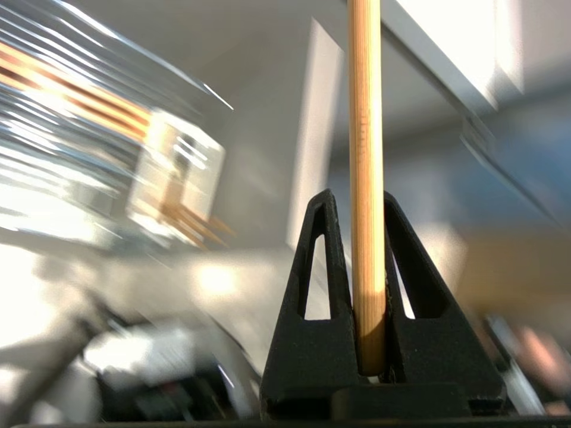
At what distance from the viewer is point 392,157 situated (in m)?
0.853

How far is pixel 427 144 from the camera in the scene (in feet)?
2.599

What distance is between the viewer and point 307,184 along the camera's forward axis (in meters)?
0.423

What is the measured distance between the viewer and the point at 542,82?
2.098 feet

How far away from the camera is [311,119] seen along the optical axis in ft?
1.462

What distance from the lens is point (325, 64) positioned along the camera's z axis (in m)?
0.468

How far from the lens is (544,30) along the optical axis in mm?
616

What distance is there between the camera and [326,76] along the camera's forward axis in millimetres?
464

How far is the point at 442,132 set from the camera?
0.765 meters
